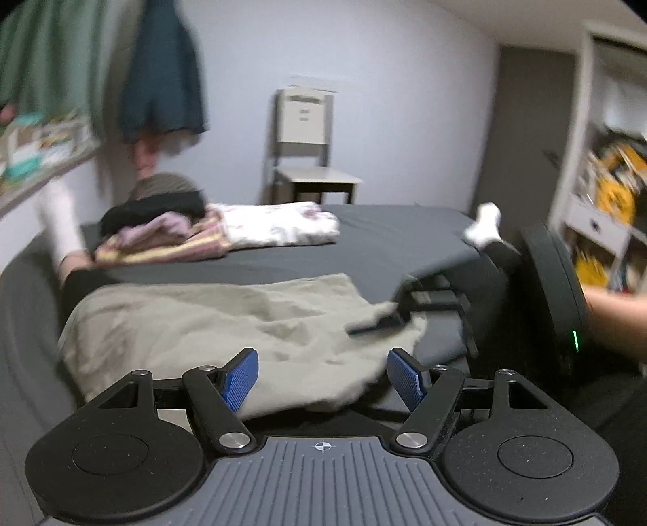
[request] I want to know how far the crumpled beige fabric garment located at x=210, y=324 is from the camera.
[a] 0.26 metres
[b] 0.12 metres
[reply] a
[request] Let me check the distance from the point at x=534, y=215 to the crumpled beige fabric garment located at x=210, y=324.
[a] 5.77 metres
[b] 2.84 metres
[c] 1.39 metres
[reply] b
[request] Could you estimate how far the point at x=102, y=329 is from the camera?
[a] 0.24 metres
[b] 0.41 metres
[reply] a
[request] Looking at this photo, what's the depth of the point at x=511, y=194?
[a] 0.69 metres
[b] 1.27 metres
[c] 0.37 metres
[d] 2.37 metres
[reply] d
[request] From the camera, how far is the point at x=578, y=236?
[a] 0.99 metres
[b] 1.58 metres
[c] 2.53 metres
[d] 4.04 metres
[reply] b
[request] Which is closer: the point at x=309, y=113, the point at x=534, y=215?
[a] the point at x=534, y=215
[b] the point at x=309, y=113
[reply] b
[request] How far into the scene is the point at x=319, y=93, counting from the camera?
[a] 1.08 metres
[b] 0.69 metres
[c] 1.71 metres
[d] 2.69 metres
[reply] c
